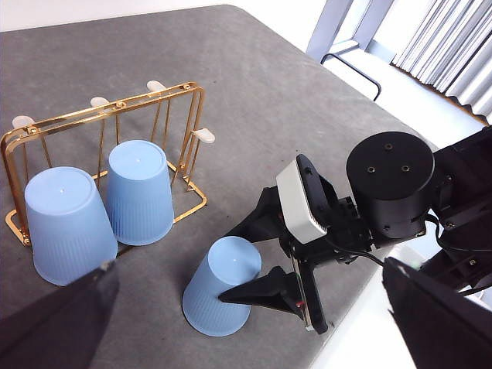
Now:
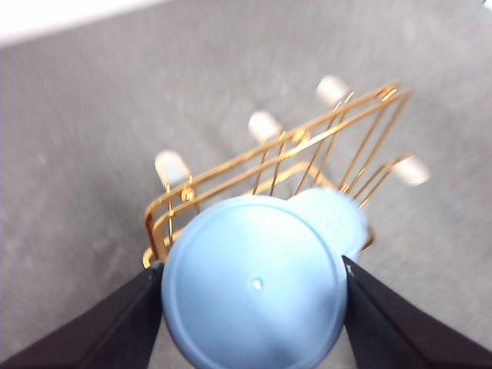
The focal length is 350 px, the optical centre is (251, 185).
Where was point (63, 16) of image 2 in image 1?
out of view
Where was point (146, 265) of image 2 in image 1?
[9, 223]
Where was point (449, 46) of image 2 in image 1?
[273, 81]
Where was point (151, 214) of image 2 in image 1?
[4, 141]
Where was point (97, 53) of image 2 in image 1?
out of view
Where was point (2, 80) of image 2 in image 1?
out of view
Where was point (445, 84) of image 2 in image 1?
[267, 105]
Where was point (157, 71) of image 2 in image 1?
[25, 82]
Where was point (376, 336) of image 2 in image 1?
on the gripper
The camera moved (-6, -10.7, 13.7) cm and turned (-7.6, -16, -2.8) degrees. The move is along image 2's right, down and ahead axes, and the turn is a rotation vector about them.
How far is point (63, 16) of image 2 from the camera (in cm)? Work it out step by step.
Match in image 1: out of view, so can't triangulate
Depth ≈ 54.2 cm
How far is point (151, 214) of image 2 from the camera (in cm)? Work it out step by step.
Match in image 1: (4, 141)
Lens distortion: small
Corrected for the turn = (4, 141) rotated by (7.6, 16, 2.8) degrees = (128, 93)
Shift in y = 93 - 214 = -121 px
Pixels from centre = 93 - 185 = -92 px
Depth = (focal length × move down - pixels from centre × move ahead) / shift = (350 × (-10.7) - (-92) × 13.7) / (-121) = (-3745 - (-1260.4)) / (-121) = -2484.6 / (-121) = 20.5 cm
